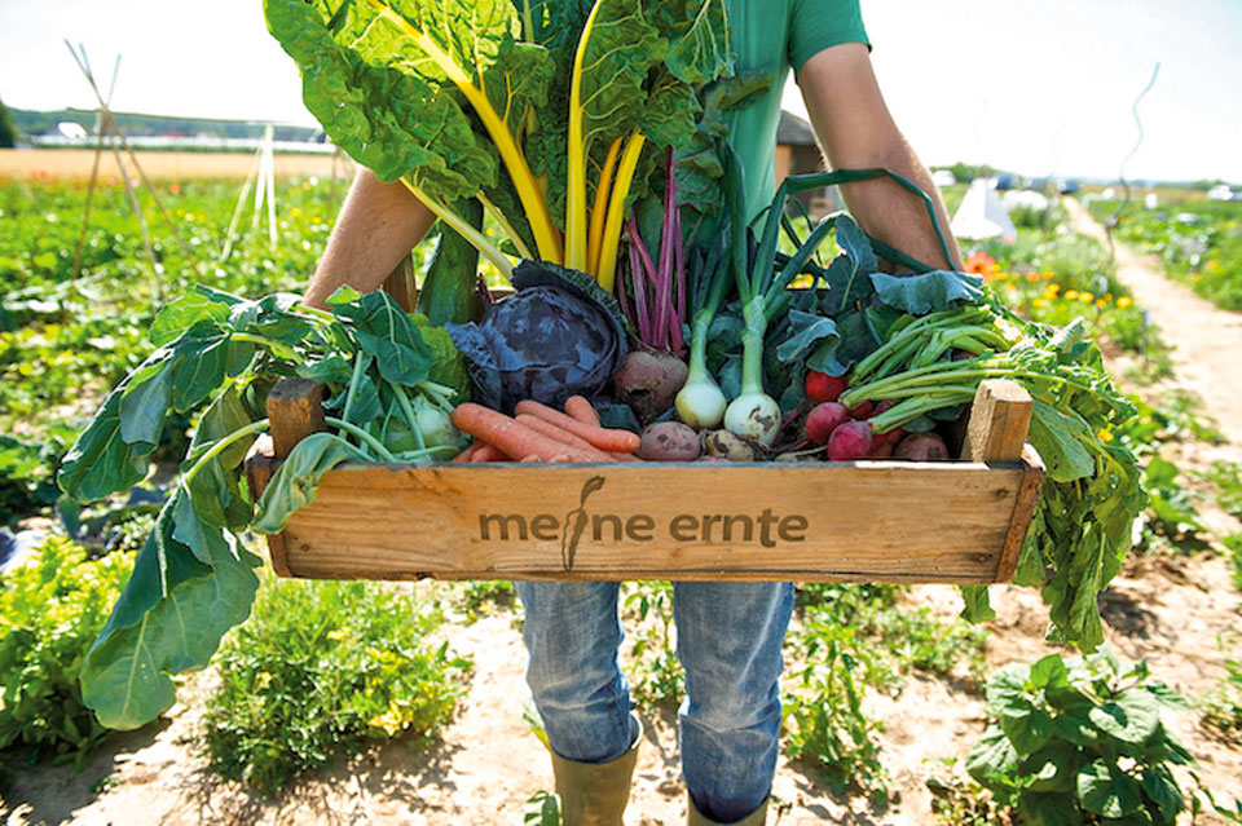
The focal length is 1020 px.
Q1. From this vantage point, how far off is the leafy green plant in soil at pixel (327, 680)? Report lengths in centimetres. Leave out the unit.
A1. 132.9

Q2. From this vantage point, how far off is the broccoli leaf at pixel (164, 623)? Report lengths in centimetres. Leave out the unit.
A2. 70.2

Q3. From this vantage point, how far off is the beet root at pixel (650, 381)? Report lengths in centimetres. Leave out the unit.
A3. 85.9

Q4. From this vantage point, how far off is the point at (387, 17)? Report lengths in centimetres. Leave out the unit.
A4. 75.7

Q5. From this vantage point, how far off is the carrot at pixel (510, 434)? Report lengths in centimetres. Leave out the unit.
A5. 76.9

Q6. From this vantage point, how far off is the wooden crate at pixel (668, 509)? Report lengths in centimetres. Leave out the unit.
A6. 70.0

